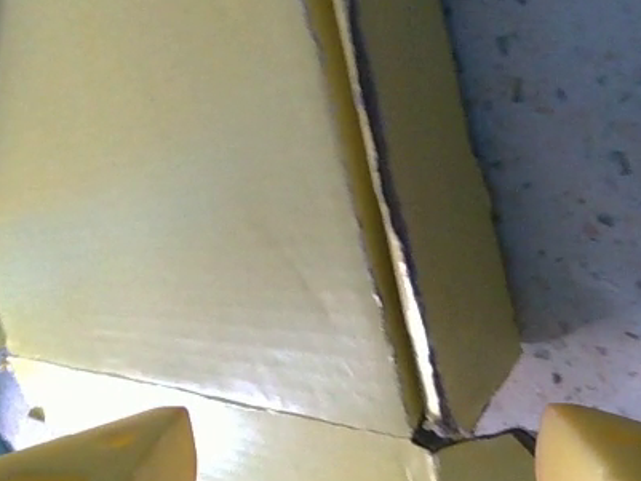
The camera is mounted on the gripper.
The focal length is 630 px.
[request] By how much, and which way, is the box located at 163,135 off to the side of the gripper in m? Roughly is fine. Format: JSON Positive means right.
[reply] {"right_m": -0.04}
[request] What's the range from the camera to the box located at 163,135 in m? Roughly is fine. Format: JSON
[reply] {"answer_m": 0.13}
